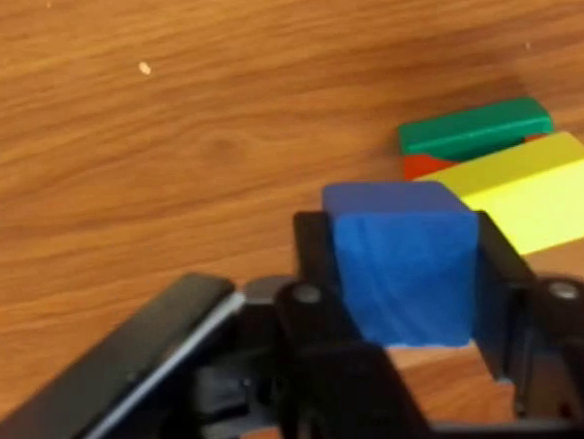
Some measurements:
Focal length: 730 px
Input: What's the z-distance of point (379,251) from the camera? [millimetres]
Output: 151 mm.
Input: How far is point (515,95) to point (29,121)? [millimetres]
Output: 220 mm.
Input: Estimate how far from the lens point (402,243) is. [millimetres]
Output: 151 mm.
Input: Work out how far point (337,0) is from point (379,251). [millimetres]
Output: 187 mm.
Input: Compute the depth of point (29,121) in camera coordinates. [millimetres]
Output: 330 mm.
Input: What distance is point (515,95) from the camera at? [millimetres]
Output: 328 mm.
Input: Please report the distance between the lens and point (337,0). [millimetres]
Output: 309 mm.
